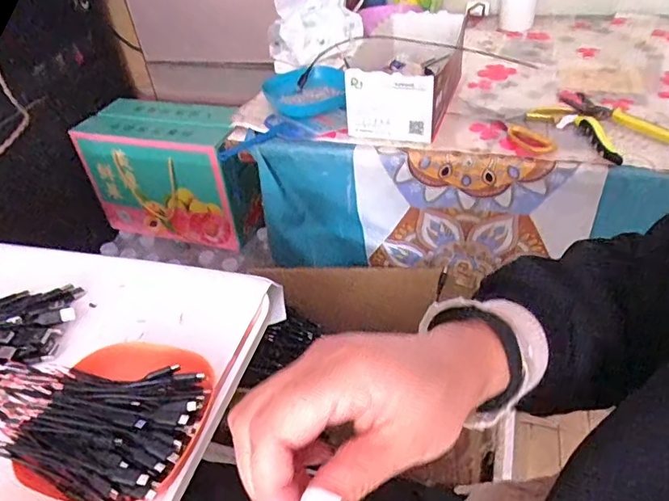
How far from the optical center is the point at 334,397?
20.7cm

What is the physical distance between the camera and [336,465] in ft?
0.70

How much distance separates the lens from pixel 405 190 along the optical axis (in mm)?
716

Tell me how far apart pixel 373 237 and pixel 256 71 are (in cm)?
39.2

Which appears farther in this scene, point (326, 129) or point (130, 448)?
point (326, 129)

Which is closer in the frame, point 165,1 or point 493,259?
point 493,259

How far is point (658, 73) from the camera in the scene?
2.621 ft

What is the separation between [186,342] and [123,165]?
615mm

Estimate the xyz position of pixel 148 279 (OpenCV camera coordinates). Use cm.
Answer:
(-20.6, 3.2, 56.6)

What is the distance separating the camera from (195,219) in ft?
3.31

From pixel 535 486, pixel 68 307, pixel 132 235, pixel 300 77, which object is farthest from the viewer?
pixel 132 235

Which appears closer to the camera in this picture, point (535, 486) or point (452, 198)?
point (535, 486)

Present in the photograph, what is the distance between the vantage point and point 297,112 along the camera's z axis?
2.513 ft

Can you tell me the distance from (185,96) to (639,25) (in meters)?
0.89

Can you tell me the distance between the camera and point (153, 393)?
0.41 metres

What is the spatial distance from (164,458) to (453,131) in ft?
1.81

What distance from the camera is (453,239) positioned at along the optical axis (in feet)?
2.50

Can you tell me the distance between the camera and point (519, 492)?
0.35m

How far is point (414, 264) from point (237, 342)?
40.1cm

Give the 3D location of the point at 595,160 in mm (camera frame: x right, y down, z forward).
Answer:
(321, -111, 631)

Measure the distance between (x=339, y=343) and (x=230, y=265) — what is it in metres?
0.80

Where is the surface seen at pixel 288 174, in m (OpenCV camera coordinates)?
(-0.069, -0.112, 0.759)

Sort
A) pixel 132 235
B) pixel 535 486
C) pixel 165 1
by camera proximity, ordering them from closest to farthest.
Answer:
1. pixel 535 486
2. pixel 165 1
3. pixel 132 235
